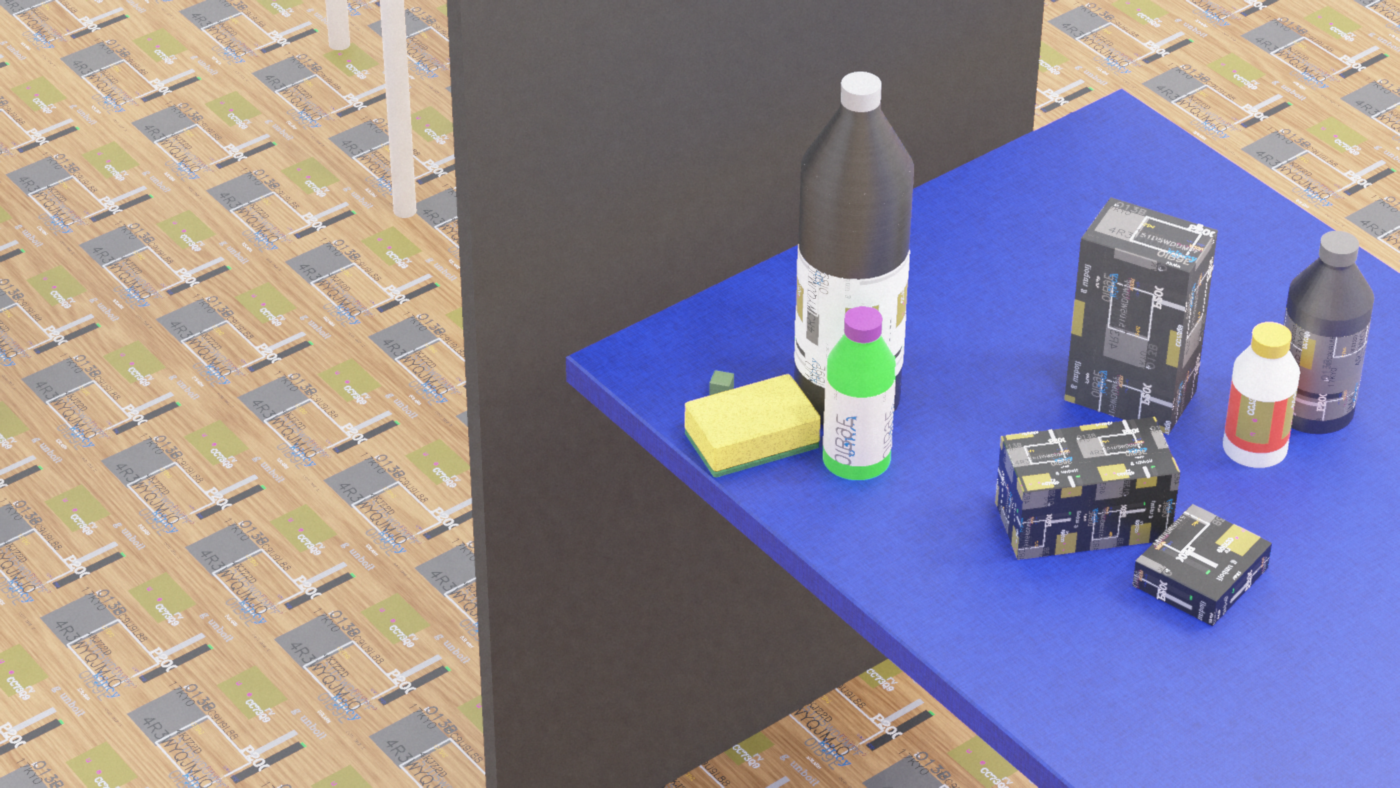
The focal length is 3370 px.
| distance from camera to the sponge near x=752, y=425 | 2.69 meters |
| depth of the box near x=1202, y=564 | 2.58 meters |
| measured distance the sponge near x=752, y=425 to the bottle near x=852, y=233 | 0.19 meters |
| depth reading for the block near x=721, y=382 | 2.75 meters |
